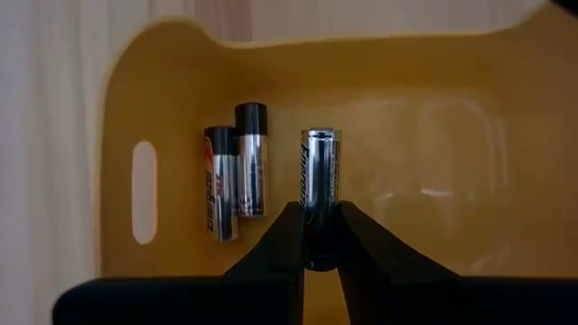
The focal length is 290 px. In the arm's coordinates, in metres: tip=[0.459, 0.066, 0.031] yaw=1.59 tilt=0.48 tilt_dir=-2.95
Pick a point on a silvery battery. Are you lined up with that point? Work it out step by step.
Silvery battery: pixel (320, 139)
Spot straight below the gripper: (318, 213)
Error right in the image ≈ 0.002 m
Error up in the image ≈ 0.027 m
Image right, in the arm's axes = (cos(yaw), sin(yaw)) = (cos(1.59), sin(1.59)) = (-0.019, 1.000)
Image up, in the arm's axes = (-sin(yaw), cos(yaw)) = (-1.000, -0.019)
Move = error right × image right + error up × image up = 0.002 × (-0.019, 1.000) + 0.027 × (-1.000, -0.019) = (-0.027, 0.001) m
Target = tip + move = (0.459, 0.066) + (-0.027, 0.001) = (0.432, 0.067) m
Distance to move = √((-0.027)² + 0.001²) = 0.027 m
Lined up (within 0.02 m)? 0.027 ≥ 0.02, so no
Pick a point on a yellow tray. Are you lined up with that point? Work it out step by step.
Yellow tray: pixel (450, 106)
Spot straight below the gripper: (318, 213)
Error right in the image ≈ 0.060 m
Error up in the image ≈ 0.047 m
Image right, in the arm's axes = (cos(yaw), sin(yaw)) = (cos(1.59), sin(1.59)) = (-0.019, 1.000)
Image up, in the arm's axes = (-sin(yaw), cos(yaw)) = (-1.000, -0.019)
Move = error right × image right + error up × image up = 0.060 × (-0.019, 1.000) + 0.047 × (-1.000, -0.019) = (-0.048, 0.059) m
Target = tip + move = (0.459, 0.066) + (-0.048, 0.059) = (0.411, 0.125) m
Distance to move = √((-0.048)² + 0.059²) = 0.076 m
Lined up (within 0.02 m)? 0.076 ≥ 0.02, so no
